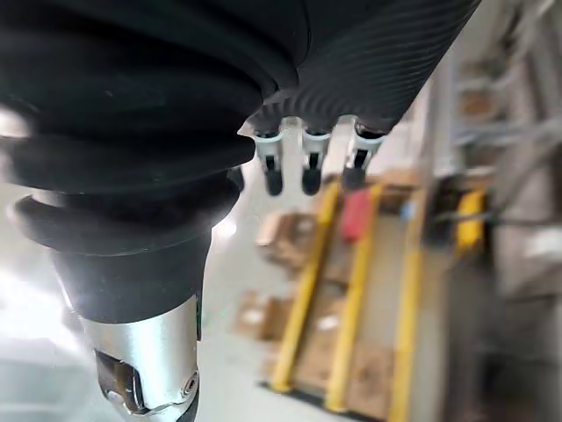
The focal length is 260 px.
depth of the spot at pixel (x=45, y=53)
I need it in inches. Estimated at 1.5 inches.
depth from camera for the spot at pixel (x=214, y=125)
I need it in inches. Estimated at 2.4 inches.
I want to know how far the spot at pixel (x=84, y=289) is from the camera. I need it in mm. 75 millimeters from the camera.
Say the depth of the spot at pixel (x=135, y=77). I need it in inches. Around 1.7 inches.
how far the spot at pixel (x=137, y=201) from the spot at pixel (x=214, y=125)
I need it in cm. About 2.5 centimeters, straight-line.
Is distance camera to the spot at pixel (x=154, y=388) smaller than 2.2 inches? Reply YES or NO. NO
